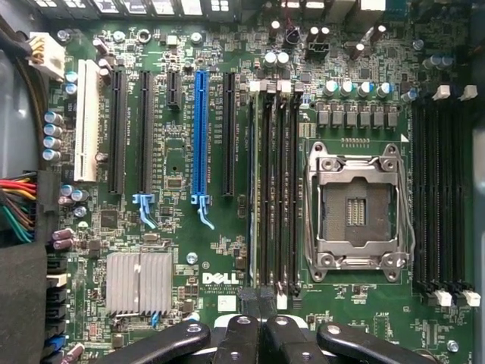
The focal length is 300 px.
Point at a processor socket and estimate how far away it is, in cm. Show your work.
Location: (356, 209)
Endpoints: (357, 156), (357, 269)
Size in pixels = 269 − 156 = 113 px
Physical size ≈ 8.3 cm
Distance = focal length × physical size ÷ size in pixels = 300 × 8.3 ÷ 113 = 22.0 cm
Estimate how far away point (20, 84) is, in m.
0.206
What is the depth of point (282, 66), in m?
0.226
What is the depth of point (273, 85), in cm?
20.7
